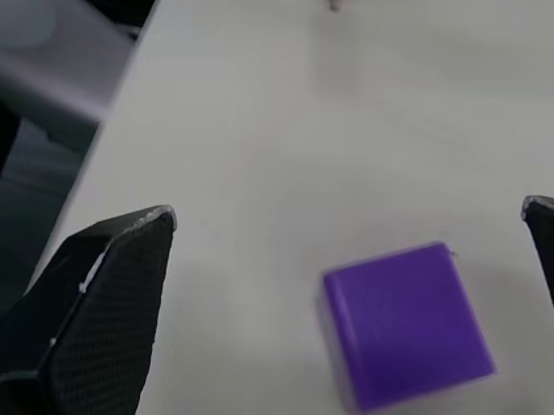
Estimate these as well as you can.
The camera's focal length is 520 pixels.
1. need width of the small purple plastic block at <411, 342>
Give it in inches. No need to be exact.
1 inch
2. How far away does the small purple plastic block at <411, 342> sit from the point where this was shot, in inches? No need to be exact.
4 inches
